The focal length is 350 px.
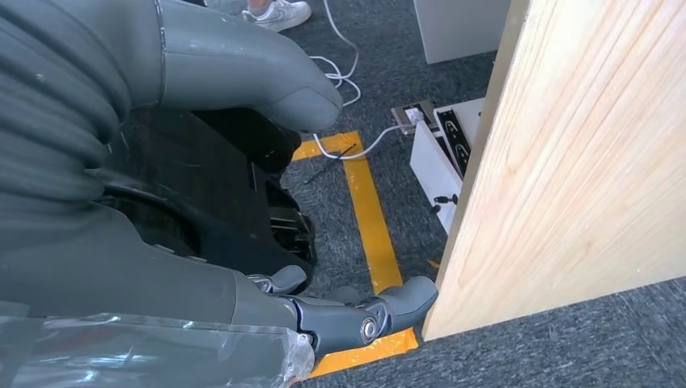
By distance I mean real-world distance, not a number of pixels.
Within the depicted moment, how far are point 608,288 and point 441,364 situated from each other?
0.337 metres

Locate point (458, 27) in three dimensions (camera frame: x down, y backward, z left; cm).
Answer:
(-50.8, -102.3, -34.4)

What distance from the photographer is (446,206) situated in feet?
2.369

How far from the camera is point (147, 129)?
8.17 inches

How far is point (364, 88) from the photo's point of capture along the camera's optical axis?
3.565ft

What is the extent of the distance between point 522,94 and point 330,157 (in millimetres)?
746

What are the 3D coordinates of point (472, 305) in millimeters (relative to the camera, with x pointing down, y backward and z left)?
(162, -527, -198)

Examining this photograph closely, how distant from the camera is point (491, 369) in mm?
622

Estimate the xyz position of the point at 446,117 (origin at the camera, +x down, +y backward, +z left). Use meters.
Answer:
(-0.180, -0.770, -0.233)

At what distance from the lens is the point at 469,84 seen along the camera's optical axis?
1.048 meters

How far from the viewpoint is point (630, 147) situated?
27.2 centimetres

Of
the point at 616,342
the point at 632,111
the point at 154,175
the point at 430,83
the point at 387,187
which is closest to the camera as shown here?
the point at 154,175

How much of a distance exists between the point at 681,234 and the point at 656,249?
0.040 m

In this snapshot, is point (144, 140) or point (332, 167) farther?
point (332, 167)

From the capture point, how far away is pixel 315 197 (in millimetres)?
864

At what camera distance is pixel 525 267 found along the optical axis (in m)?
0.442

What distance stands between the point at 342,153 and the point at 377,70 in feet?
1.210

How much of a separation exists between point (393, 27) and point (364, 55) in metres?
0.194

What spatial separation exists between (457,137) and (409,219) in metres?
0.210

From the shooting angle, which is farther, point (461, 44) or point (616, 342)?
point (461, 44)

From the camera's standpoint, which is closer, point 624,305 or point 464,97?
point 624,305

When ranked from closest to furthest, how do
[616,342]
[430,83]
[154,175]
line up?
1. [154,175]
2. [616,342]
3. [430,83]

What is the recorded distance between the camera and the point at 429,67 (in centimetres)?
111.2
